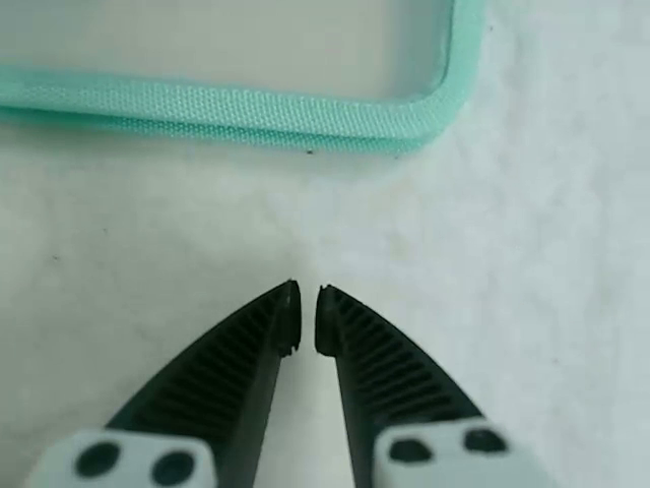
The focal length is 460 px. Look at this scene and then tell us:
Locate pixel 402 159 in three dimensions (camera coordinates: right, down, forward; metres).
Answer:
(0.027, -0.033, 0.178)

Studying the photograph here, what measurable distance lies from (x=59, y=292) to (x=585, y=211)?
0.201 meters

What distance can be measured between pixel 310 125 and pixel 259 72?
0.037m

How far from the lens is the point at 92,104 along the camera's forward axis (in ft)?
0.511

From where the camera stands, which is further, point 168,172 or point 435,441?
point 168,172

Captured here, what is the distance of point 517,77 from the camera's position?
188 millimetres

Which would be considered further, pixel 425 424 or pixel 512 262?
pixel 512 262

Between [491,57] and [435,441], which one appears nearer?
[435,441]

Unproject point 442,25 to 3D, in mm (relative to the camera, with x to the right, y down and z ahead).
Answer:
(42, -86, 180)

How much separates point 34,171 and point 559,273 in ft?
0.658

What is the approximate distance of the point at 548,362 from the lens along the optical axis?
0.571 feet

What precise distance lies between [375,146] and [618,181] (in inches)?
4.00

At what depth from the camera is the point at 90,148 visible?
0.559ft

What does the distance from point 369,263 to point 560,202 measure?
0.082 metres

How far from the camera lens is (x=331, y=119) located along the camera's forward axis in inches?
6.35

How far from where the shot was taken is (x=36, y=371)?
158mm

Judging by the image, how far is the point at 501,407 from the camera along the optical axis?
0.552ft

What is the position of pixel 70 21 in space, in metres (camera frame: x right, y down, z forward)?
(-0.102, -0.086, 0.177)

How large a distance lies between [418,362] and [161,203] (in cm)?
11.3

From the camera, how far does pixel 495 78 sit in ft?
0.615

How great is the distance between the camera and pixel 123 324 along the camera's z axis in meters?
0.163
